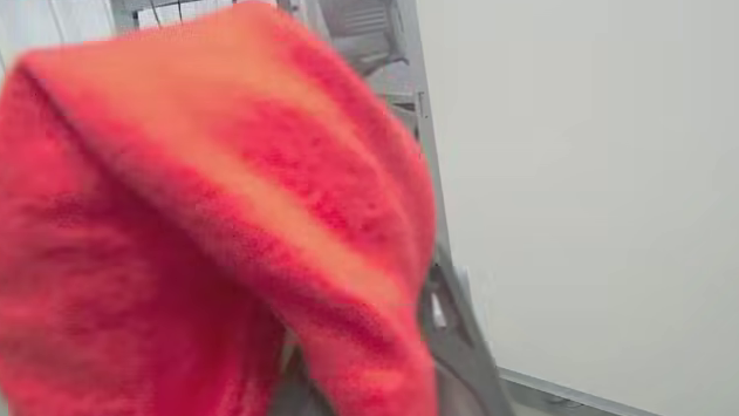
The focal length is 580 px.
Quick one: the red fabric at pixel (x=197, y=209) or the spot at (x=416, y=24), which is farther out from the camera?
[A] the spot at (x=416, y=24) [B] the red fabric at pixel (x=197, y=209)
A
